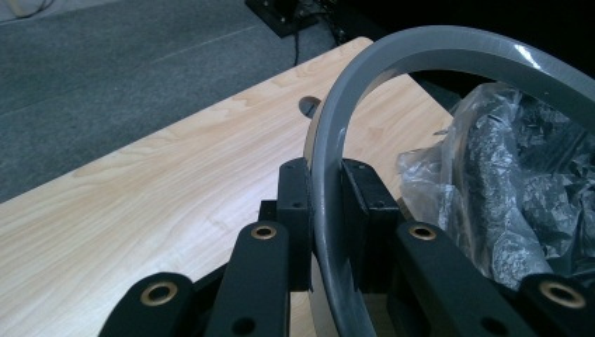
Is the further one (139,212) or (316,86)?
(316,86)

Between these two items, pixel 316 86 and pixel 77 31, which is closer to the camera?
pixel 316 86

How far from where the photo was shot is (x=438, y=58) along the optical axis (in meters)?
0.169

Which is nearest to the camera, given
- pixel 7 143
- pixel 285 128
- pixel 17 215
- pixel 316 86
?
pixel 17 215

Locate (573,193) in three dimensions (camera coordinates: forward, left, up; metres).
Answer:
(0.265, -0.242, -0.021)

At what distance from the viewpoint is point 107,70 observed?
1.190 m

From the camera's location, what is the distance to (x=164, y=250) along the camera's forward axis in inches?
13.74

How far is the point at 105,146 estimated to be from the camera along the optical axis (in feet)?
3.436

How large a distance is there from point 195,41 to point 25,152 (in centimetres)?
78.6

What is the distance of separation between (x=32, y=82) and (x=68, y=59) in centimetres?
15.1

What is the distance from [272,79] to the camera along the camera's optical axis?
521mm

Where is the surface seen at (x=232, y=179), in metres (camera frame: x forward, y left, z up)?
(0.414, 0.089, -0.014)

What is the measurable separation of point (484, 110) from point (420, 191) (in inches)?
3.01

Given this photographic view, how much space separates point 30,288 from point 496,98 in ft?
1.453

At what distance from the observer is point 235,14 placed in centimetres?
154.1

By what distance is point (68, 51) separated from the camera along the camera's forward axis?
1.181 meters

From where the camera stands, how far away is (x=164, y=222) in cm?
36.4

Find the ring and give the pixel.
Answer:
[330, 211]
